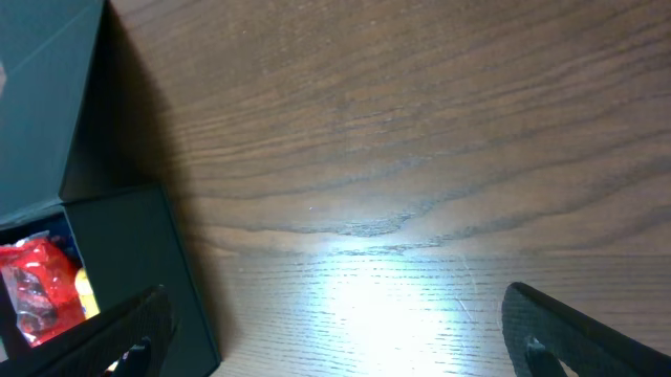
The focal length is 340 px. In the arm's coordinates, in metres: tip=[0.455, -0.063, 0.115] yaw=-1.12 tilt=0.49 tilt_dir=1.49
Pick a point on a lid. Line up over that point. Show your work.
Lid: pixel (47, 27)
Going straight down, the gripper lands at: (418, 209)
Offset right in the picture ≈ -0.367 m
Offset up in the picture ≈ 0.143 m
Picture right, in the arm's axes = (cos(yaw), sin(yaw)) = (cos(-1.12), sin(-1.12)) = (0.436, -0.900)
Picture up, in the arm's axes = (-sin(yaw), cos(yaw)) = (0.900, 0.436)
Move = offset right * picture right + offset up * picture up = -0.367 * (0.436, -0.900) + 0.143 * (0.900, 0.436) = (-0.031, 0.393) m
Goal = tip + move = (0.455, -0.063) + (-0.031, 0.393) = (0.424, 0.330) m
Distance to move = sqrt((-0.031)^2 + 0.393^2) = 0.394 m
Lined up before moving (within 0.02 m)? 0.394 >= 0.02, so no
